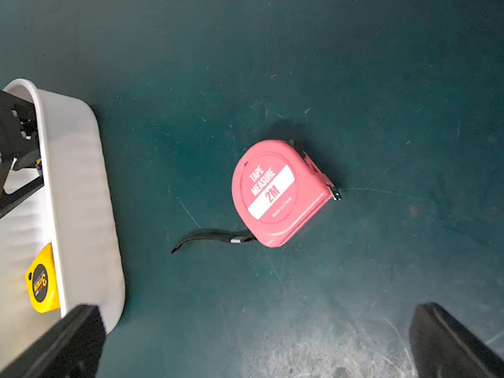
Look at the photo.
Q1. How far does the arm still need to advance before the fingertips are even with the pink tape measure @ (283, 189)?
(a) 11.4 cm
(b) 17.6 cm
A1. a

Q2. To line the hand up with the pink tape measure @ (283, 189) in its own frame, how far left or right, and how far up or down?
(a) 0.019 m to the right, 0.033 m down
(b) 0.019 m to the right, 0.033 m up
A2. a

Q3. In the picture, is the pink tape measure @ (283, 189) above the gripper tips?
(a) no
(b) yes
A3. b

